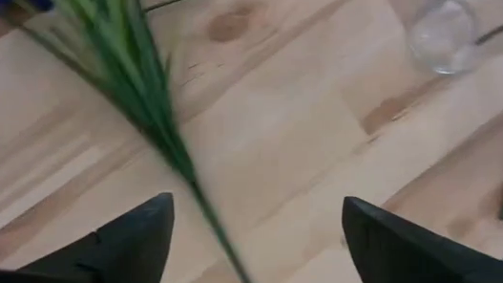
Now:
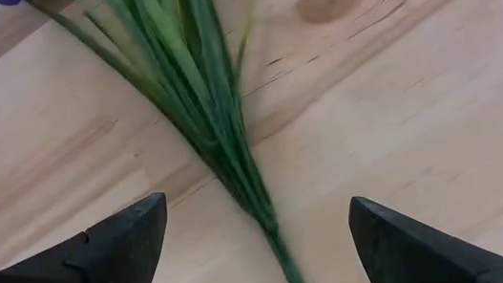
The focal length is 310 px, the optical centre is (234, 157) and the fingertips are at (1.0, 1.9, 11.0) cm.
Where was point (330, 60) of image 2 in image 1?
[230, 67]
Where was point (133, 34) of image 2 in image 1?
[87, 45]
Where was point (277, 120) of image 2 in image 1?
[196, 107]
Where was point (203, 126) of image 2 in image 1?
[143, 113]
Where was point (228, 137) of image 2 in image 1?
[162, 120]
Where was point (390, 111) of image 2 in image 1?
[271, 100]
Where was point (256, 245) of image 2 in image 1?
[183, 193]
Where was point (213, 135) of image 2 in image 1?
[151, 119]
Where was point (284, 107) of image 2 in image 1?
[201, 98]
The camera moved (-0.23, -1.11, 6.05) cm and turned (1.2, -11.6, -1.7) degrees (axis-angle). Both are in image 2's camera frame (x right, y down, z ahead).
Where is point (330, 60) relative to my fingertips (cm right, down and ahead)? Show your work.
Same point in image 1: (230, 67)
Lens distortion: small
With the camera's turn undone = (230, 67) rotated by (-1.2, 11.6, 1.7) degrees = (296, 73)
Shift in x = 296 - 330 = -34 px
Pixels from centre = 296 - 234 = 62 px
Depth = (focal length · move right - pixels from centre · move ahead) / shift = (310 · (-0.23) - 62 · 6.05) / (-34) = (-71.3 - 375.1) / (-34) = -446.4 / (-34) = 13.1 cm
Right of the camera = (x - centre x) · depth / focal length = (330 - 234) · 13.1 / 310 = 4.1 cm
Down from the camera = (y - centre y) · depth / focal length = (60 - 157) · 13.1 / 310 = -4.1 cm
From the fingertips = (right, down, depth) - fingertips = (4.1, -4.1, 13.1) - (1.0, 1.9, 11.0) = (3.1, -6.0, 2.1) cm
Between the fingers? no
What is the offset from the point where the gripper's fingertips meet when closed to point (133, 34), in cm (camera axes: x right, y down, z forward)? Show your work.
Same point in image 1: (87, 45)
Lens distortion: small
With the camera's turn undone = (87, 45) rotated by (-1.2, 11.6, 1.7) degrees = (162, 57)
Shift in x = 162 - 133 = 29 px
Pixels from centre = 162 - 234 = -72 px
Depth = (focal length · move right - pixels from centre · move ahead) / shift = (310 · (-0.23) - (-72) · 6.05) / 29 = (-71.3 - (-435.6)) / 29 = 364.3 / 29 = 12.6 cm
Right of the camera = (x - centre x) · depth / focal length = (133 - 234) · 12.6 / 310 = -4.1 cm
Down from the camera = (y - centre y) · depth / focal length = (34 - 157) · 12.6 / 310 = -5.0 cm
From the fingertips = (right, down, depth) - fingertips = (-4.1, -5.0, 12.6) - (1.0, 1.9, 11.0) = (-5.1, -6.9, 1.6) cm
Between the fingers? no
